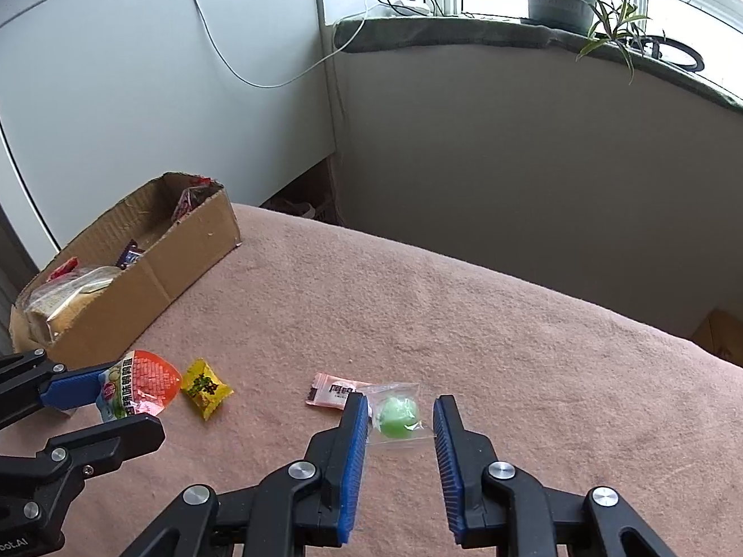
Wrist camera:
### Which horizontal direction in the camera image points from the green candy at [399, 414] toward the yellow packet at [201, 386]: right or left?
Left.

### Assuming identical actual sizes, which would cover more pixels: the yellow packet at [201, 386] or the green candy at [399, 414]?
The green candy.

### In the camera view, does sliding the green candy at [399, 414] away from the yellow packet at [201, 386] mean moving it left or right?
Right.

